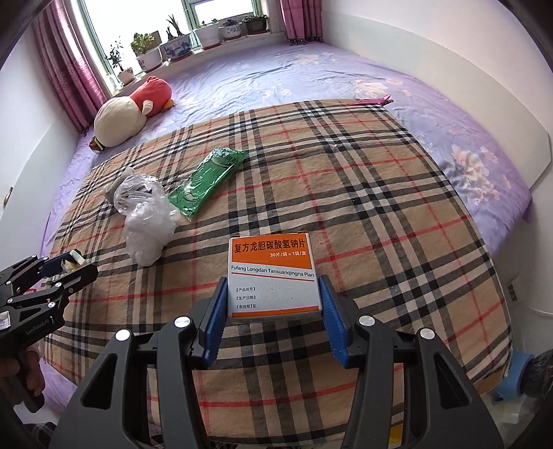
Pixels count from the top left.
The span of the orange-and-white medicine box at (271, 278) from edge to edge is 4.8 cm.
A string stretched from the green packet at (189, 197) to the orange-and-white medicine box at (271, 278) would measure 12.6 cm.
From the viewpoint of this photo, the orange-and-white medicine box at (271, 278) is 11.1 cm away.
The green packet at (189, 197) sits 19.0 cm from the camera.
